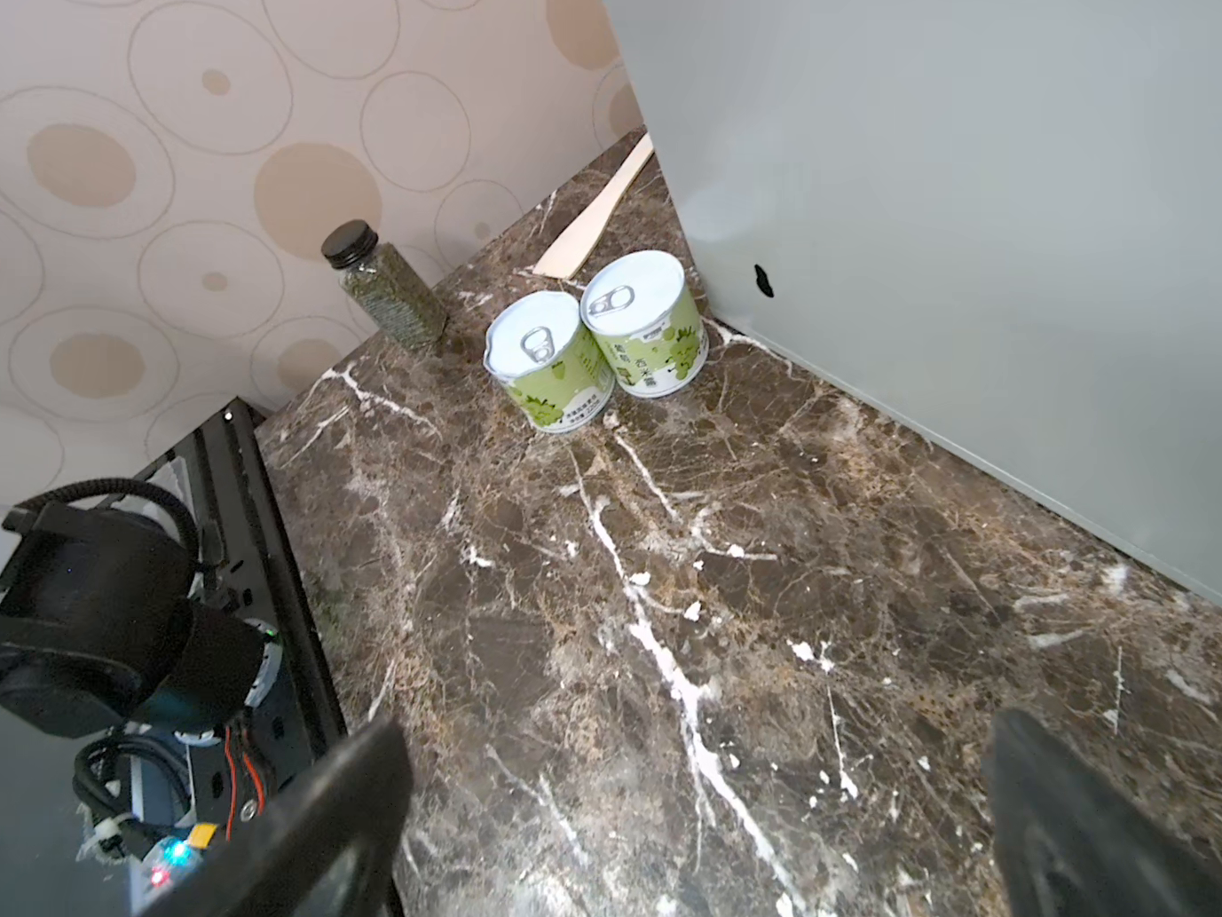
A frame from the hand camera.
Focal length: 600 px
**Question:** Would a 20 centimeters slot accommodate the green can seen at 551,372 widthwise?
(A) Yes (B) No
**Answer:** A

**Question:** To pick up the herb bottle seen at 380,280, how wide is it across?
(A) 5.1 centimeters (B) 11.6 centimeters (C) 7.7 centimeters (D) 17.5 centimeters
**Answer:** A

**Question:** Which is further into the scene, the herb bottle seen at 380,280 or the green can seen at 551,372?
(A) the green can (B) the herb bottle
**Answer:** B

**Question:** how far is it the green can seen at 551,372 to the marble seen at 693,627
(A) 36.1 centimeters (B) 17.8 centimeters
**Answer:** B

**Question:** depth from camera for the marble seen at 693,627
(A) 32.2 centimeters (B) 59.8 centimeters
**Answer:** A

